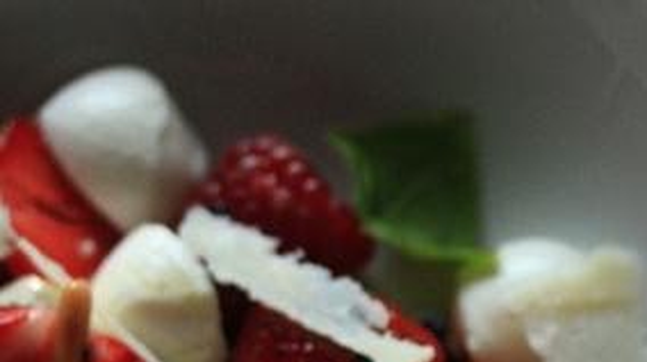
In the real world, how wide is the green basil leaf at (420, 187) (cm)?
about 2.1 centimeters
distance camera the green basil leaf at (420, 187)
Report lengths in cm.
about 43.4 centimeters
